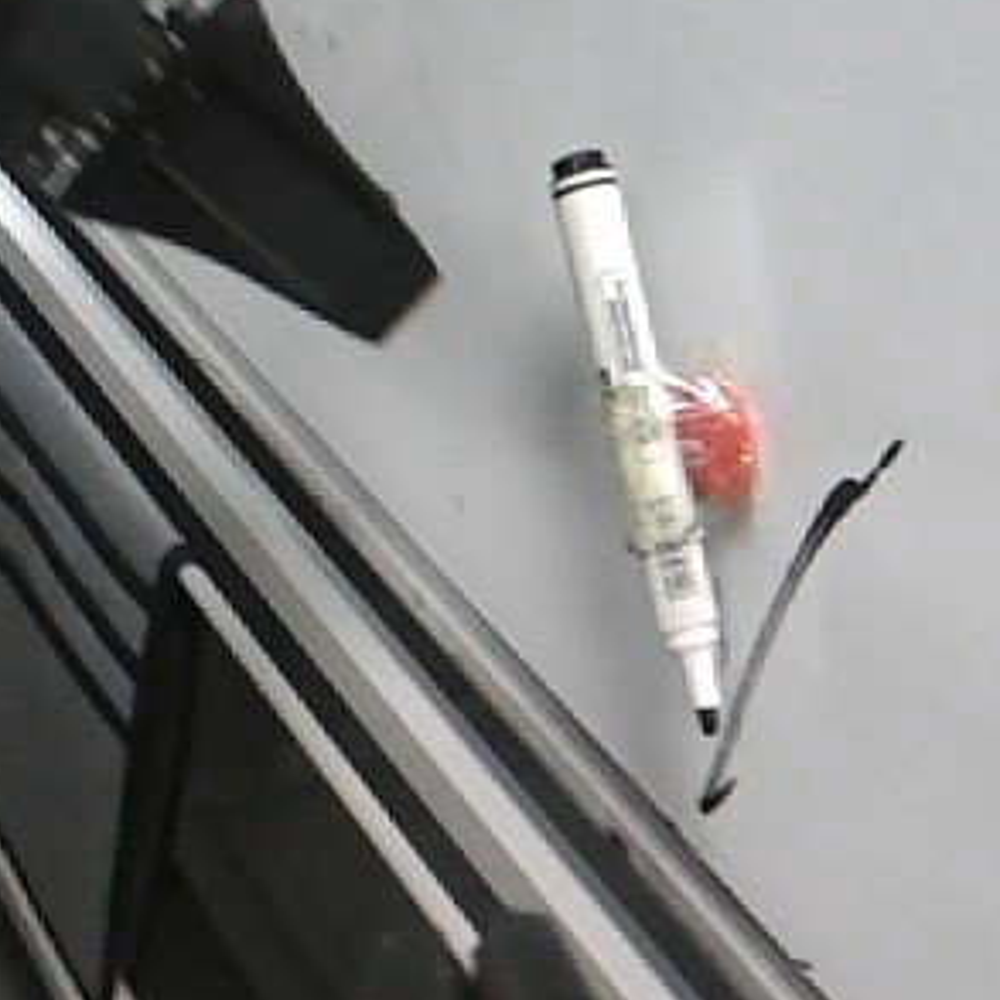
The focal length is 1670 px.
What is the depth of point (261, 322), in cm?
55.1
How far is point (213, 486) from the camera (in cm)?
59.2
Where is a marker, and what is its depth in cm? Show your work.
Location: (588, 203)
Opposite edges: (577, 156), (709, 731)
Span in the image = √((709 − 577)² + (731 − 156)²) = 590 px
Actual span ≈ 13.1 cm
Distance = focal length × actual span / span in the image = 1670 × 13.1 / 590 = 37.1 cm
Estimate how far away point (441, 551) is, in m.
0.486
